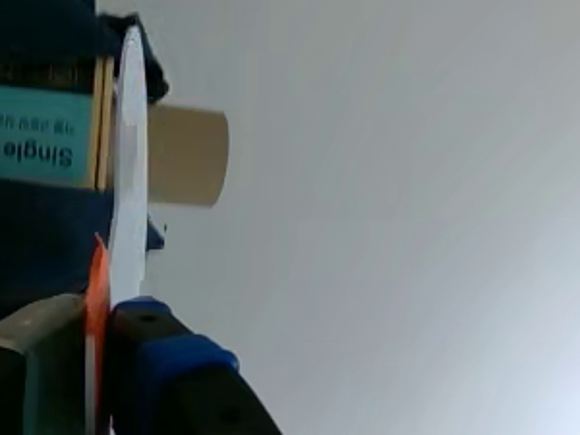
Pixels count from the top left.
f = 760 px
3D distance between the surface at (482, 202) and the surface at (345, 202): 0.21 metres.
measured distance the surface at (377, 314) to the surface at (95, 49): 0.98 metres.
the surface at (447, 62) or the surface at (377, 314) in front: The surface at (447, 62).
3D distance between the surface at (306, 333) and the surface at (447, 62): 0.59 metres.
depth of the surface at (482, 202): 1.26 metres.
